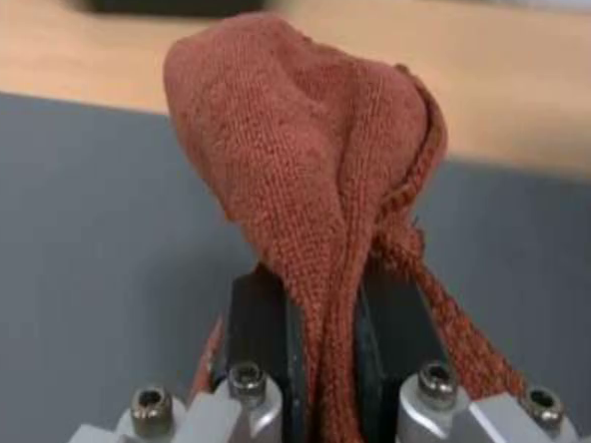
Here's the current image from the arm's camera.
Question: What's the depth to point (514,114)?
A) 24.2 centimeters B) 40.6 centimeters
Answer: B)

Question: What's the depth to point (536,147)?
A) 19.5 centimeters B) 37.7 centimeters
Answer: B)

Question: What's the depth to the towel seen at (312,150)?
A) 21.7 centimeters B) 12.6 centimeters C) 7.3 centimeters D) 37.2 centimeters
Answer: B)

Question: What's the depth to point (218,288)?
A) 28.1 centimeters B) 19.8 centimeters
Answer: A)

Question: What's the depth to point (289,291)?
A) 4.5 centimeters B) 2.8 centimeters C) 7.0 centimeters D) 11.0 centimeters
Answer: D)

